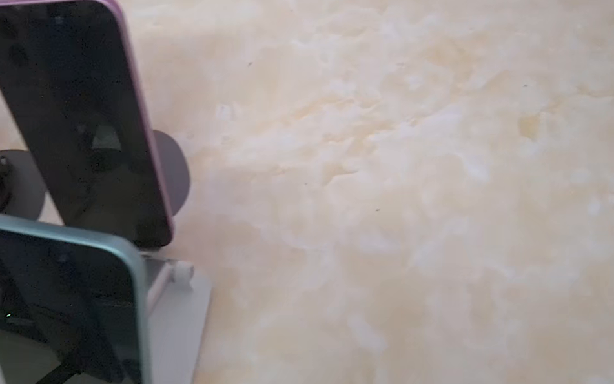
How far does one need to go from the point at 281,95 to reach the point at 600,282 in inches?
9.35

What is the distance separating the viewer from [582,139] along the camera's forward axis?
1.123 feet

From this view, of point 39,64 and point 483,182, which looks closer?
point 39,64

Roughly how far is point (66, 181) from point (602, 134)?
0.36m

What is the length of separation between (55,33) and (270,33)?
0.725 feet

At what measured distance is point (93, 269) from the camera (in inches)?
5.46

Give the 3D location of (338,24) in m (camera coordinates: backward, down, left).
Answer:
(-0.391, -0.130, -0.022)

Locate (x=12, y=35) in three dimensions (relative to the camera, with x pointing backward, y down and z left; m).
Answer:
(-0.184, -0.066, 0.134)

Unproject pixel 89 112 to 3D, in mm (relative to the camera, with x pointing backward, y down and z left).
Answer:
(-210, -38, 111)

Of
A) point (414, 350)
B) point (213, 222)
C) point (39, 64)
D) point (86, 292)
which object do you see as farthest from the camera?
point (213, 222)

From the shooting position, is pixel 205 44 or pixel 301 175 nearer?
pixel 301 175

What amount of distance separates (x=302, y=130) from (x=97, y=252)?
219 millimetres

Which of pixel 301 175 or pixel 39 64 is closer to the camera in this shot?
pixel 39 64

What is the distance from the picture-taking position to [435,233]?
0.30 metres

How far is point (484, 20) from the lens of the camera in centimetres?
39.7

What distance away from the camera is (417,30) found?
39.0 cm

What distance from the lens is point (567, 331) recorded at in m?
0.28

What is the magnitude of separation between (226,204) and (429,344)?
0.15m

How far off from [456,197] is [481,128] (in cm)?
5.9

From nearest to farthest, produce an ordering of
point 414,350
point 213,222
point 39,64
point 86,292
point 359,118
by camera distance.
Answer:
point 86,292, point 39,64, point 414,350, point 213,222, point 359,118

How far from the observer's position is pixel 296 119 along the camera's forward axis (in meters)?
0.34

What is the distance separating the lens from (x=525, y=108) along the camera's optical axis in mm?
354

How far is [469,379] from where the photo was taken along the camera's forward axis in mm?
258
